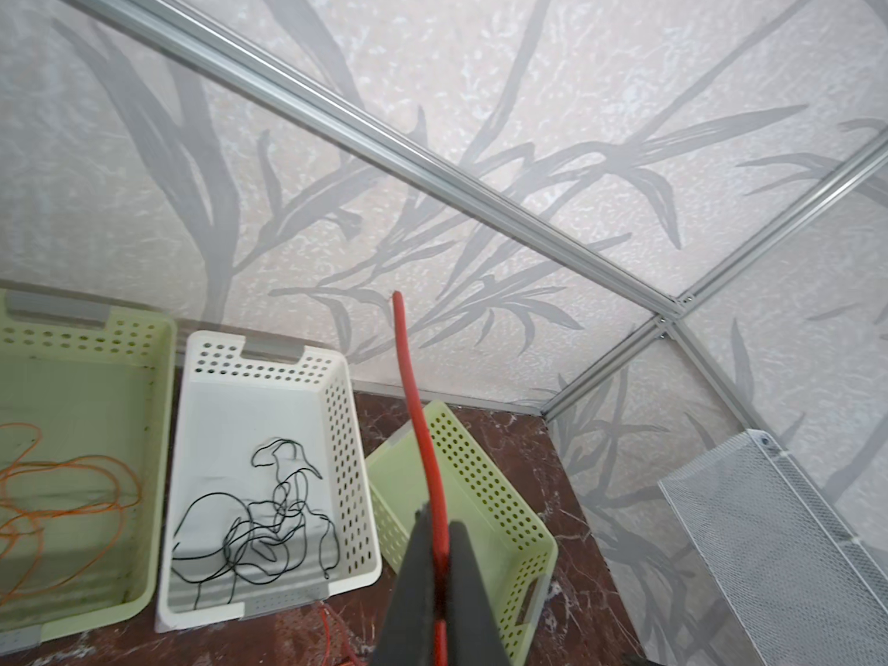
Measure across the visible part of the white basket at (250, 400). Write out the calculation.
Physical span ≈ 30.1 cm
Edges: (266, 613), (289, 361)
Apparent span = √((289 − 266)² + (613 − 361)²) = 253 px
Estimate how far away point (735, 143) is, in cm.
58.1
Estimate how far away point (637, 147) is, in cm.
54.0
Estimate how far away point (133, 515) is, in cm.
40.7
